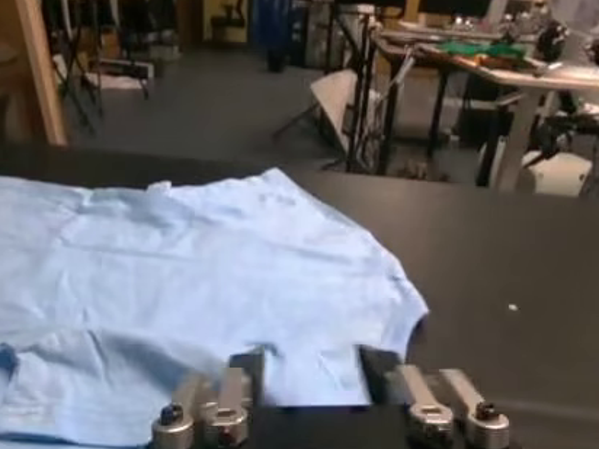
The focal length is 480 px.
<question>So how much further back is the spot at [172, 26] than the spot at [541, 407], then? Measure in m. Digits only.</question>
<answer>5.49</answer>
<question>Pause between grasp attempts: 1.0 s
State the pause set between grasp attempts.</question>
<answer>1.0 s</answer>
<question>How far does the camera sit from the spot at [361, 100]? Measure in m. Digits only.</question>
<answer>2.34</answer>
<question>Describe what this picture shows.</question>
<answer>A light blue garment lies spread on a dark tabletop in front of a gripper, with a cluttered workshop-like room behind it.</answer>
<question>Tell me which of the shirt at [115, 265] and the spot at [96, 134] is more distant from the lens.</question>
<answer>spot at [96, 134]</answer>
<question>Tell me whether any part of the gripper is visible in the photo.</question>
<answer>Yes, parts of the gripper are visible at the bottom of the photo.</answer>
